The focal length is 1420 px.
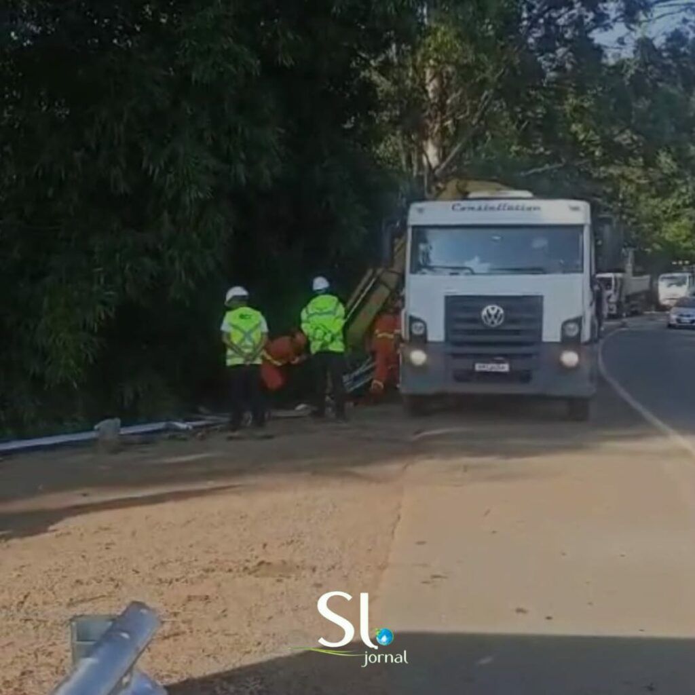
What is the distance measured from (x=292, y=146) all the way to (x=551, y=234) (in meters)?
4.76

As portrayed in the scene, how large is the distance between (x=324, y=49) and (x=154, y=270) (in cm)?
394

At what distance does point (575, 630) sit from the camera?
270 inches

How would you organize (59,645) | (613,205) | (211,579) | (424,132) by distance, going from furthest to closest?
(613,205) > (424,132) > (211,579) > (59,645)

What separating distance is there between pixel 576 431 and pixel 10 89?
27.2 ft

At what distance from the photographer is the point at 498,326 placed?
1695 cm

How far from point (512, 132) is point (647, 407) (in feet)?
53.1

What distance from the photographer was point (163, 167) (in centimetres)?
1684

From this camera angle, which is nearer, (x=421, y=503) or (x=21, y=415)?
(x=421, y=503)

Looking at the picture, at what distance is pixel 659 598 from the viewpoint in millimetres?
7559

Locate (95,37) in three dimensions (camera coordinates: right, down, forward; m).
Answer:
(-3.16, -3.88, 17.84)

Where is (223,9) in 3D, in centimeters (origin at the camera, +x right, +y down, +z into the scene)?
(-145, -395, 1664)

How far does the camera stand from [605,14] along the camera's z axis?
3319 cm

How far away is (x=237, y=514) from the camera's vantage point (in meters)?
10.2

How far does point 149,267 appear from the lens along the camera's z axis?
17344 mm

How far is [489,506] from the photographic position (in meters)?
10.5

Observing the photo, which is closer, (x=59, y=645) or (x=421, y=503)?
(x=59, y=645)

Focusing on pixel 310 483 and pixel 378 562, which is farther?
pixel 310 483

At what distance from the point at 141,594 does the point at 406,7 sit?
1201 centimetres

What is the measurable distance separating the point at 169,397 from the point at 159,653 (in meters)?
12.5

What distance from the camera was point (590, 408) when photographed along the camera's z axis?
18.2m

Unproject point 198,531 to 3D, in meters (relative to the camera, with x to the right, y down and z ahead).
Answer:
(-1.00, 1.23, 9.54)

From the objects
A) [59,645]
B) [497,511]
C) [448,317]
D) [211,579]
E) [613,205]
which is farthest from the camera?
[613,205]
